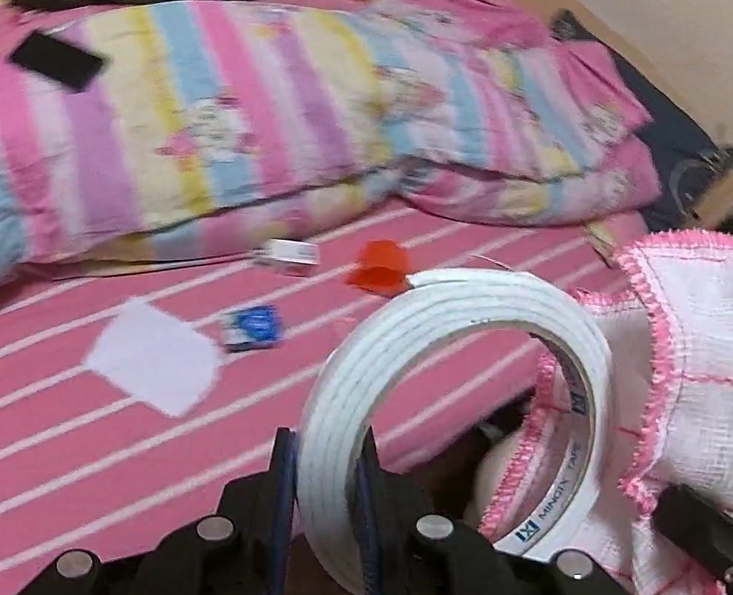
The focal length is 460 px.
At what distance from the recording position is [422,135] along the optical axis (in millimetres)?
739

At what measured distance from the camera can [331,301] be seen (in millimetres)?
691

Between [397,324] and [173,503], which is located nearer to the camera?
[397,324]

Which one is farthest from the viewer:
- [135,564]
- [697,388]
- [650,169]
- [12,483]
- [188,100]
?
[650,169]

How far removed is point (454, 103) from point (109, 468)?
0.77m

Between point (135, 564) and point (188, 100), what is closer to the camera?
point (135, 564)

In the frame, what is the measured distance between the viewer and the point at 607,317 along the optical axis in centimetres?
12.7

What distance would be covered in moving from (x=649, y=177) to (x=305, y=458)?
115.7 centimetres

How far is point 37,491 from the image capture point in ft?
1.34

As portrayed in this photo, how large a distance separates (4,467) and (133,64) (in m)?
0.57

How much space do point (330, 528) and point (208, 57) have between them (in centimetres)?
67.0

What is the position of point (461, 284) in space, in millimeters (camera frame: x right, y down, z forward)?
(22, -3, 106)

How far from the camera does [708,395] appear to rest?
0.324 feet

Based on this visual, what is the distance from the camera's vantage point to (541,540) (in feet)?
0.40

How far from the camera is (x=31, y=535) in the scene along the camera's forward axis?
38.2 cm

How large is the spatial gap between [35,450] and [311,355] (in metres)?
0.40

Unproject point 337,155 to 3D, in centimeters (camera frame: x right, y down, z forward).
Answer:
(-4.1, -21.3, 66.3)

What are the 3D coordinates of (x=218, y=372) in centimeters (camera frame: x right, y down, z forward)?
(-19.3, 9.8, 57.3)

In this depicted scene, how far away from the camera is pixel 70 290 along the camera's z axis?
0.55m

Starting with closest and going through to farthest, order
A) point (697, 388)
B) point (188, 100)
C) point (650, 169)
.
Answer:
1. point (697, 388)
2. point (188, 100)
3. point (650, 169)

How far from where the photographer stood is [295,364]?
618mm

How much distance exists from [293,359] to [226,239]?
0.20 metres
